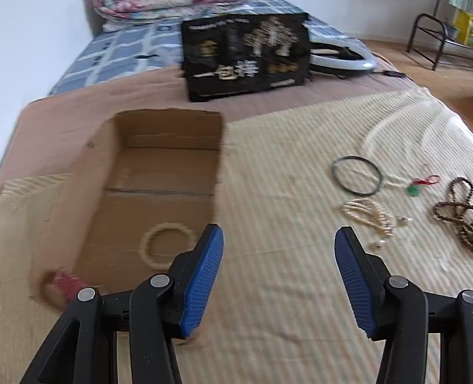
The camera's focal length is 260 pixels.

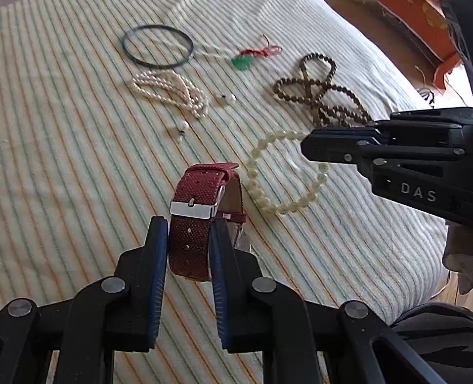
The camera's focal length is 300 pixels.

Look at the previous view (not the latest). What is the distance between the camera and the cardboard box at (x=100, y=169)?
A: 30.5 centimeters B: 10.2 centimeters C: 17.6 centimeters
A
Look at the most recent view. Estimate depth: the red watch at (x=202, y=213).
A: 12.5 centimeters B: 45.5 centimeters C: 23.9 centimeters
A
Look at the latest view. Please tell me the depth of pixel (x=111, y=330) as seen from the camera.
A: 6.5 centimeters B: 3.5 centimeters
A
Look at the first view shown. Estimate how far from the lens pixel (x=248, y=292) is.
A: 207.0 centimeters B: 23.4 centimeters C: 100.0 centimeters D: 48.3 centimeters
B
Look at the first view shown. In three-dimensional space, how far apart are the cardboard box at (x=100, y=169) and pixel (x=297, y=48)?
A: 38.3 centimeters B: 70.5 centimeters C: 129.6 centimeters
A
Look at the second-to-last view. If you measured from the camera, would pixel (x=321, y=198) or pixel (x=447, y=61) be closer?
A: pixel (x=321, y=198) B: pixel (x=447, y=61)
A
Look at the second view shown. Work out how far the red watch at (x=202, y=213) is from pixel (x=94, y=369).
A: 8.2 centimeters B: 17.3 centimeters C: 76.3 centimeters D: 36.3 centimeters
A
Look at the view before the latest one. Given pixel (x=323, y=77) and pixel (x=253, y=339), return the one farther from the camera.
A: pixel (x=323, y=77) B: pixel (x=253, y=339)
A
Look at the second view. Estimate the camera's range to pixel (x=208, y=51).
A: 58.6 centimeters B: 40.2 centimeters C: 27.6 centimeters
C
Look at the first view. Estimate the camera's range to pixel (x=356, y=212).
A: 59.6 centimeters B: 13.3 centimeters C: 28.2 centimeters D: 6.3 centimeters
C
